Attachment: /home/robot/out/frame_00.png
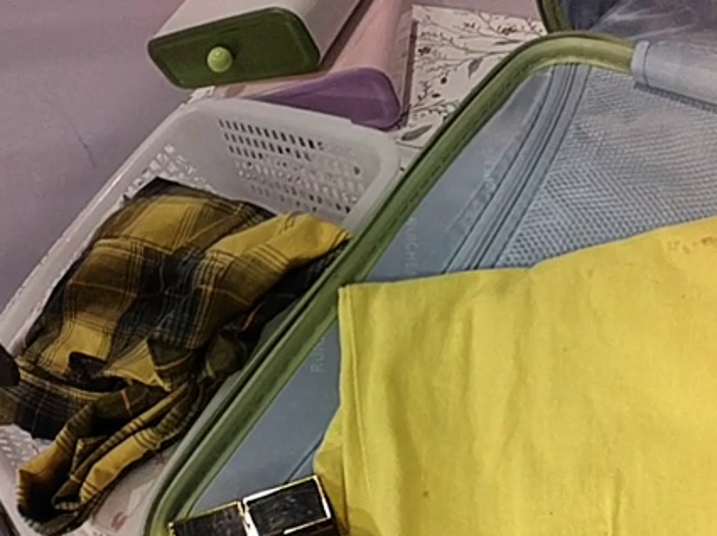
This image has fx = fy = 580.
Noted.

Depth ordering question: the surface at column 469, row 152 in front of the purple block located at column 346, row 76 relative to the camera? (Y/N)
Y
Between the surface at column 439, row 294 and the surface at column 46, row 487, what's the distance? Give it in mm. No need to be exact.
235 mm
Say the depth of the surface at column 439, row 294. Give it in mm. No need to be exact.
296 mm
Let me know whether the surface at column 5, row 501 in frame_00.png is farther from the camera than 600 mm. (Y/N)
N
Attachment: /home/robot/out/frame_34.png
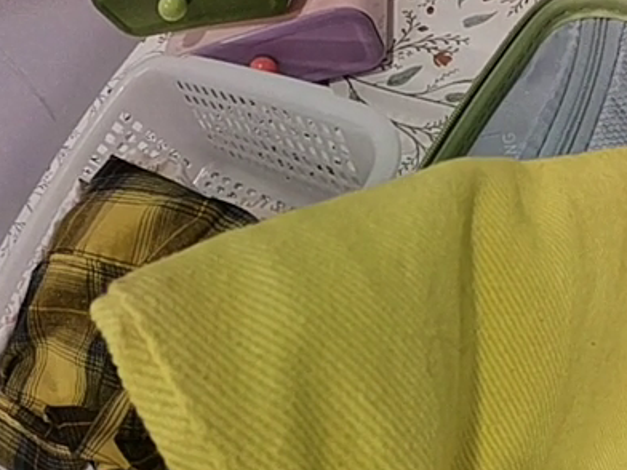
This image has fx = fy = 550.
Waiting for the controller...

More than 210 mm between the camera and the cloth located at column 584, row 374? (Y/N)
N
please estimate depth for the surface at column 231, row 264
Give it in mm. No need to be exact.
78 mm
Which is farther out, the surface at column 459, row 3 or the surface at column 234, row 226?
The surface at column 459, row 3
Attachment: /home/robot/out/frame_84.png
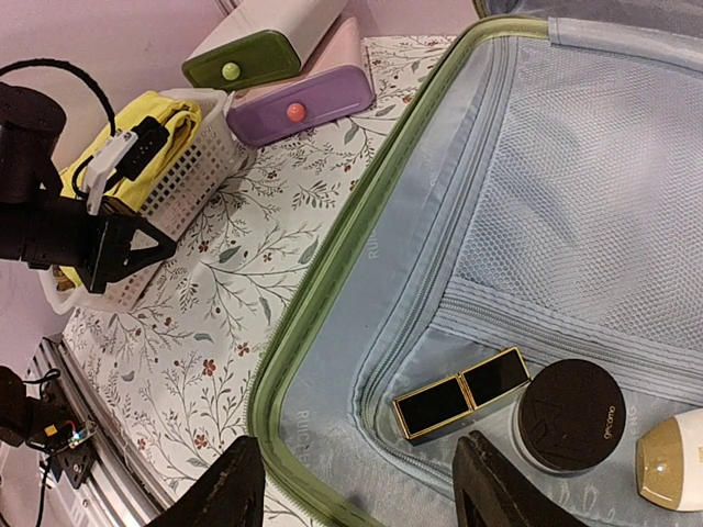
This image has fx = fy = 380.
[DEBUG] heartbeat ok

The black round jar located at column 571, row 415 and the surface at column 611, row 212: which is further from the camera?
The surface at column 611, row 212
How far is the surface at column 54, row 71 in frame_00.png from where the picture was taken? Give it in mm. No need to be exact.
642 mm
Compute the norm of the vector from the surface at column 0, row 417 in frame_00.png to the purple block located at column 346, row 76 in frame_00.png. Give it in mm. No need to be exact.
398 mm
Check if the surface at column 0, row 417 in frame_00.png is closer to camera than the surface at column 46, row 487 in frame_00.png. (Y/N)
N
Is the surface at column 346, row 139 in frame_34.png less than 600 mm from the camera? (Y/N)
Y
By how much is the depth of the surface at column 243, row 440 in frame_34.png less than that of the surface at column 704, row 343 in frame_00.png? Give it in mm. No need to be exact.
168 mm
